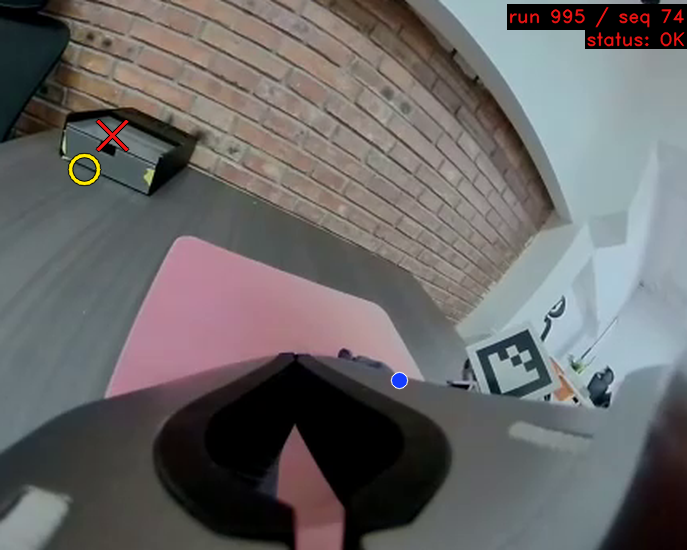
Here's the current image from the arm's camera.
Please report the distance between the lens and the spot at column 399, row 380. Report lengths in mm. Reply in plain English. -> The scene depth at the spot at column 399, row 380 is 88 mm.
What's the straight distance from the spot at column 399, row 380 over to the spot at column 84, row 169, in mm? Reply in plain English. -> From the spot at column 399, row 380 to the spot at column 84, row 169 it is 519 mm.
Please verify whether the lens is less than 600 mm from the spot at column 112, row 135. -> yes
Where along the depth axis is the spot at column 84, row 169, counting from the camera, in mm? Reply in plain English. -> Seen from the camera, the spot at column 84, row 169 lies at a depth of 235 mm.
